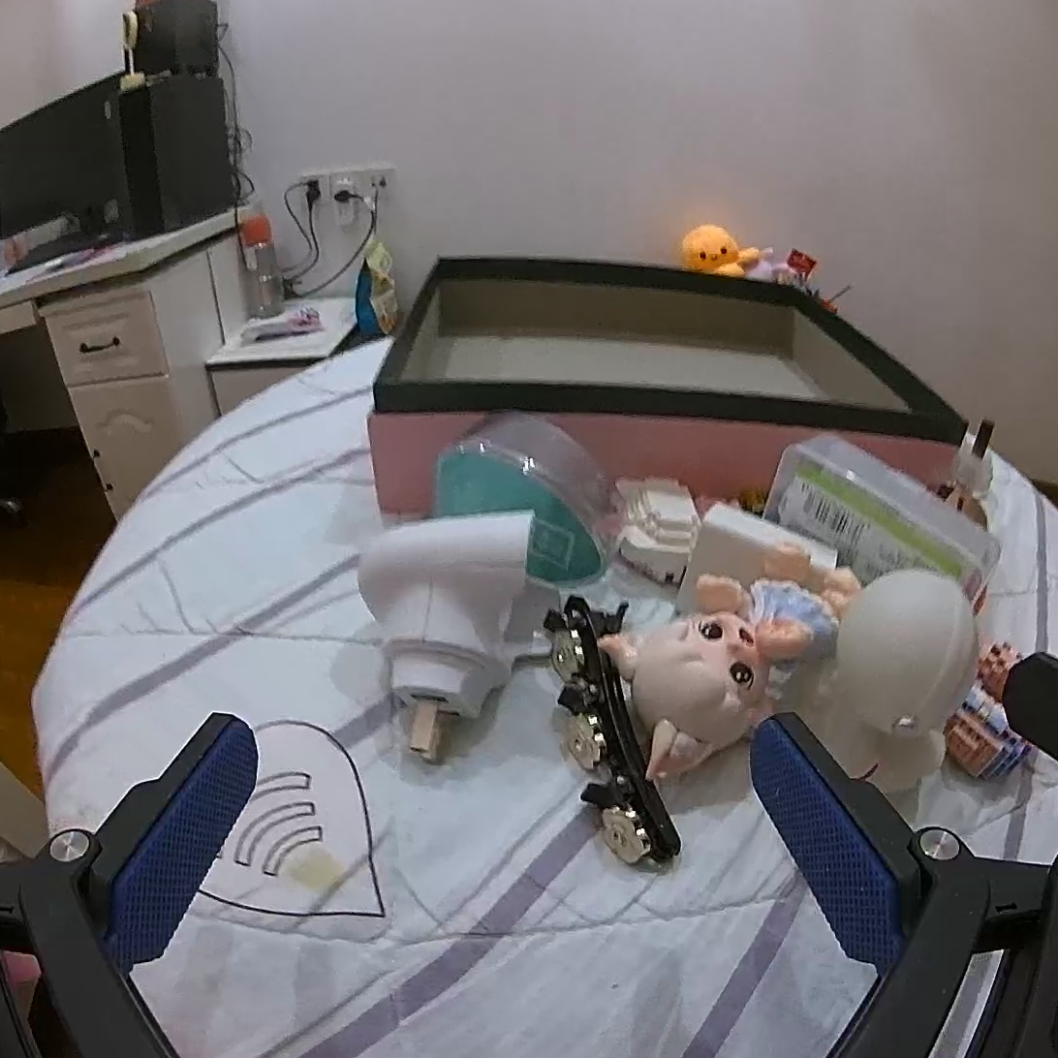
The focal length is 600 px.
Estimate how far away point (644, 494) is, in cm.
22.7
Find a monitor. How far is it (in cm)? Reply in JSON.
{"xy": [68, 171], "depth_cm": 102.4}
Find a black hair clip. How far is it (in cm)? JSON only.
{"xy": [610, 732], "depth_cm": 15.6}
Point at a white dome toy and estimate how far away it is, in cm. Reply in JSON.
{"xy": [906, 665], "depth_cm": 11.9}
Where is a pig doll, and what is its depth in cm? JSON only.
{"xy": [698, 674], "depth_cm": 14.9}
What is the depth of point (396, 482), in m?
0.25
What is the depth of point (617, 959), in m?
0.11
